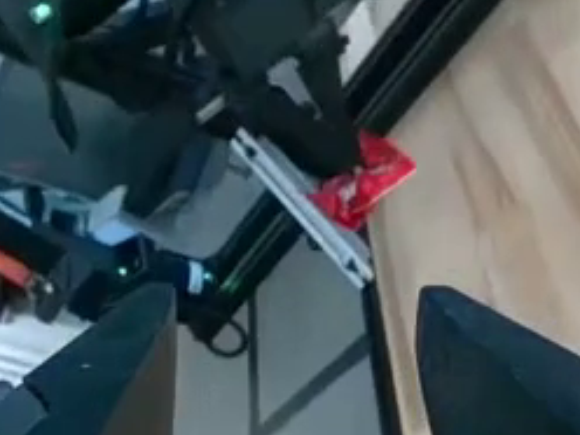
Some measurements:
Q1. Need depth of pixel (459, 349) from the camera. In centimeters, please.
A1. Roughly 9.3 centimeters

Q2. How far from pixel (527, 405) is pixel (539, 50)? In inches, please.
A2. Roughly 17.1 inches

